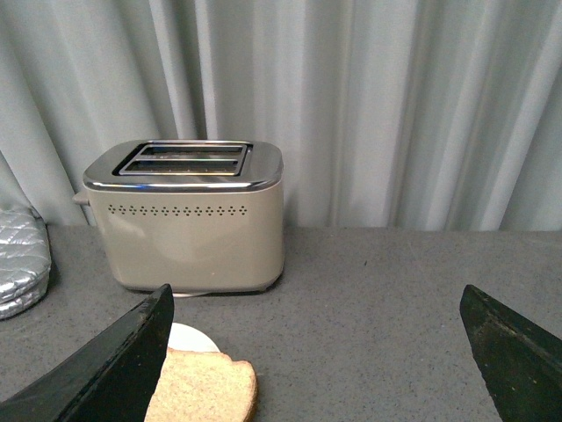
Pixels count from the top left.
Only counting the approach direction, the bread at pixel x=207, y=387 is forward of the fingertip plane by 14.0 cm.
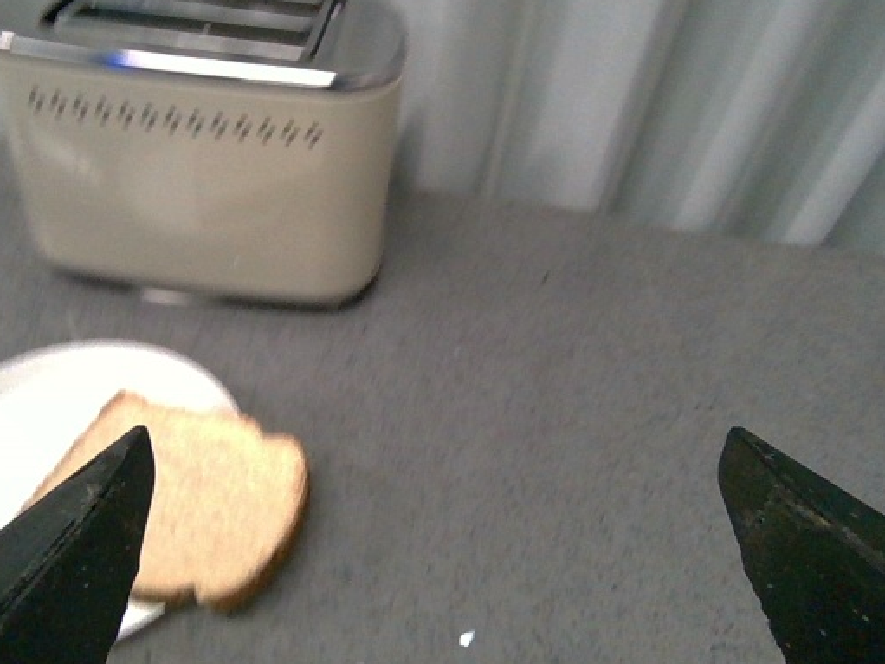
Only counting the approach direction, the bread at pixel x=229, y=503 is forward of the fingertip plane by 16.6 cm.
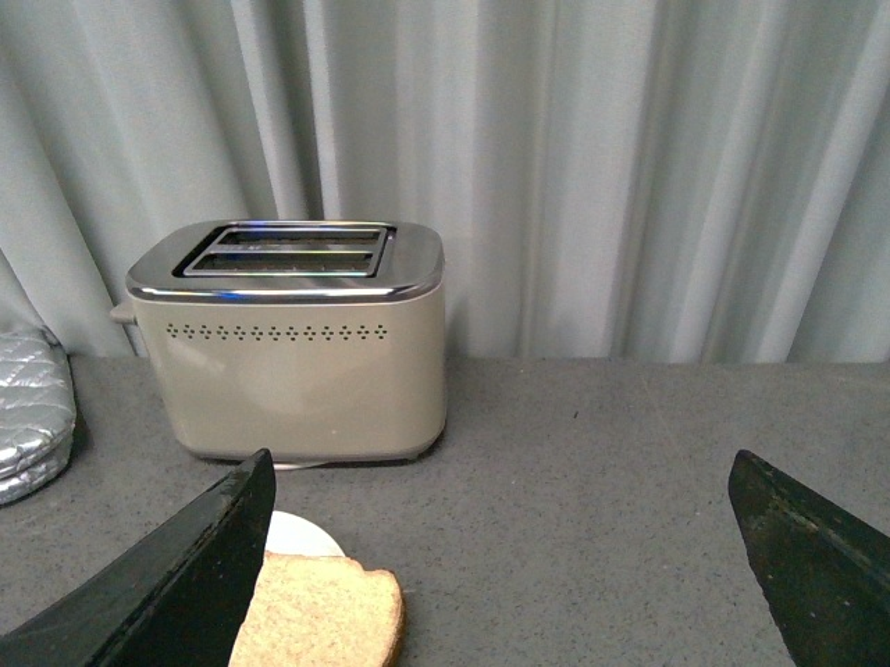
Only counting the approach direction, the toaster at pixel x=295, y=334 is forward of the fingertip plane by 29.2 cm.
